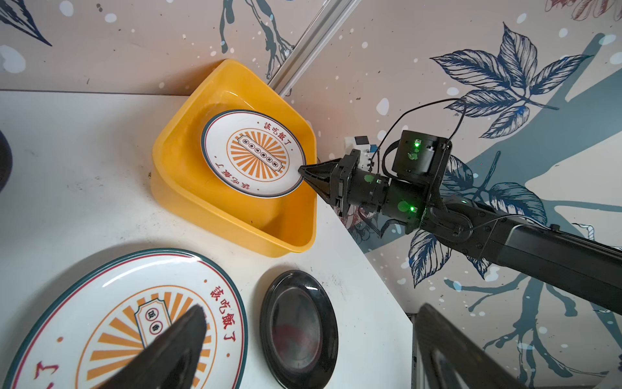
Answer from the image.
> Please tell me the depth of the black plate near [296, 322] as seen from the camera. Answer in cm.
Around 33 centimetres
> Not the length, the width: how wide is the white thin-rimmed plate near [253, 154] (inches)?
Around 7 inches
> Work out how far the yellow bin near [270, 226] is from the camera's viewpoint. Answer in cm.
Around 39 centimetres
